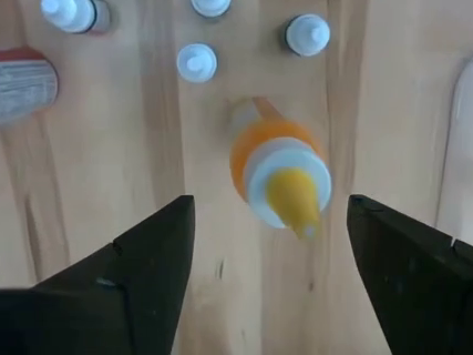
What's the hand-relative offset to the upright orange bottle? In mm, please. Use a full sentence.
Relative to the gripper's fingertips, the upright orange bottle is positioned 1 millimeter left, 12 millimeters up and 2 millimeters forward.
